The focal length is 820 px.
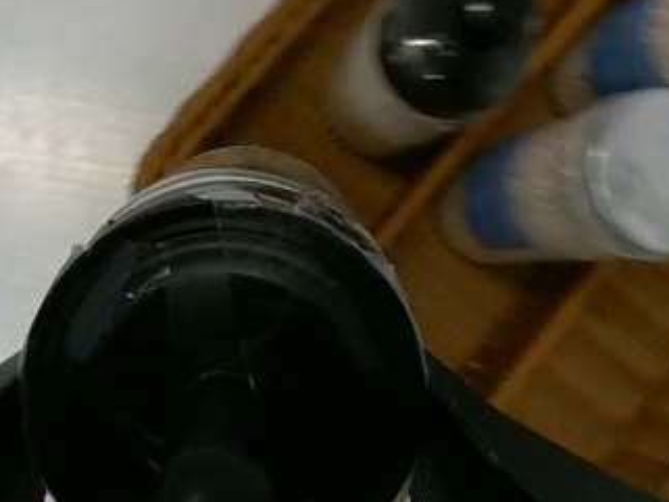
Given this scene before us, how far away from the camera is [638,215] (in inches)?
10.91

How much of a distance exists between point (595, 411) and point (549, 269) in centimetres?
8.2

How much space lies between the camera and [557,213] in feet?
1.00

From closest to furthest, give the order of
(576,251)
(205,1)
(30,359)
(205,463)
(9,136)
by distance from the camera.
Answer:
1. (205,463)
2. (30,359)
3. (576,251)
4. (9,136)
5. (205,1)

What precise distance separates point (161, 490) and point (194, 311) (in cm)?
2.6

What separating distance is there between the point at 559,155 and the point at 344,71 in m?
0.10

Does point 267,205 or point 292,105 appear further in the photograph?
point 292,105

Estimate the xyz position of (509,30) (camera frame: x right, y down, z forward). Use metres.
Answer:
(0.060, -0.077, 0.292)

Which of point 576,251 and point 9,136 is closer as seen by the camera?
point 576,251

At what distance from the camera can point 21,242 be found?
0.38m

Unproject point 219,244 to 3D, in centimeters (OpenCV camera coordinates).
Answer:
(-1.6, -0.1, 10.9)

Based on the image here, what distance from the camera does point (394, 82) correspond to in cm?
31.3

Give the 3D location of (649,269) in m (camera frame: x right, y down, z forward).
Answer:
(0.166, 0.010, 0.449)

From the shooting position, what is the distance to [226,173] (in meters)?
0.15

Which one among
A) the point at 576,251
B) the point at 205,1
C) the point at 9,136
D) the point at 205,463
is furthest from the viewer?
the point at 205,1

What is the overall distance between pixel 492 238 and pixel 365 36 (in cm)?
10.8

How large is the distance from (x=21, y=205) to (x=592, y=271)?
0.881 feet

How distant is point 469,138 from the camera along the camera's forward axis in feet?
1.24

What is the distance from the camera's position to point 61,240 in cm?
38.3

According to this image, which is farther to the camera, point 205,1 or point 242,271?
point 205,1

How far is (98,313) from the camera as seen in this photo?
109mm

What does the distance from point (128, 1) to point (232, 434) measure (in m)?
0.34

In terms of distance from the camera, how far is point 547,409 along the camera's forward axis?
43.0cm
